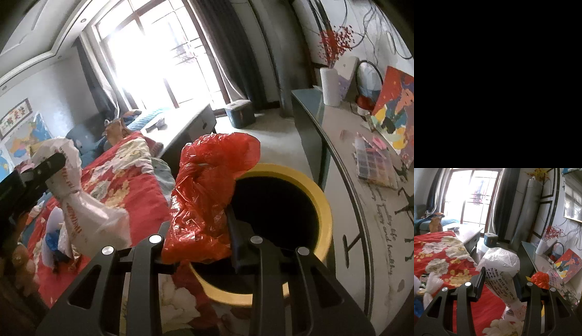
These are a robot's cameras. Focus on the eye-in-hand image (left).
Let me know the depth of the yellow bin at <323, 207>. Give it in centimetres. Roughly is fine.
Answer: 19 centimetres
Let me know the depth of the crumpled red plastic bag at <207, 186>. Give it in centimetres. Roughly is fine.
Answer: 11 centimetres
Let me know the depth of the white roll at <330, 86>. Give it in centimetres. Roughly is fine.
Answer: 51 centimetres
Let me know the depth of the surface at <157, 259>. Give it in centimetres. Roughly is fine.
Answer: 7 centimetres
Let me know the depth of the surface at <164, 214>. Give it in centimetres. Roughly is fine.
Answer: 23 centimetres
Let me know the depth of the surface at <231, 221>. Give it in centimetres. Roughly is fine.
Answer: 9 centimetres
